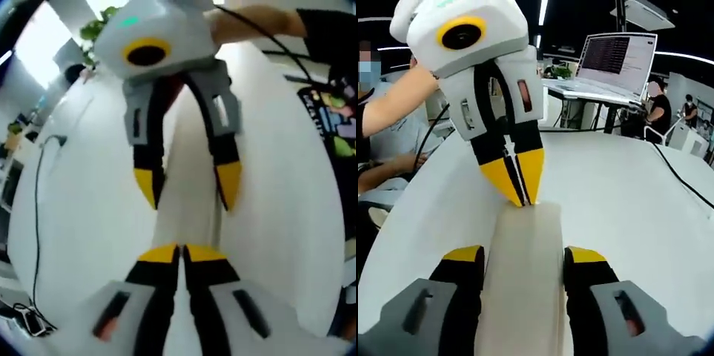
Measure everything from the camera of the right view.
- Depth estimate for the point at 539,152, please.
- 115 mm
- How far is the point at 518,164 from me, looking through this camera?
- 118 mm
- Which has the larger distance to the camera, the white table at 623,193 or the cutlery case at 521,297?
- The white table
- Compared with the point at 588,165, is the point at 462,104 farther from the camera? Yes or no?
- No
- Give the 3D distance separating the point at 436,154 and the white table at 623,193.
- 346 mm
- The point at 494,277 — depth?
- 86 mm
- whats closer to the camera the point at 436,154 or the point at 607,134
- The point at 436,154
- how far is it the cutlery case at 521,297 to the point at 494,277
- 23 mm
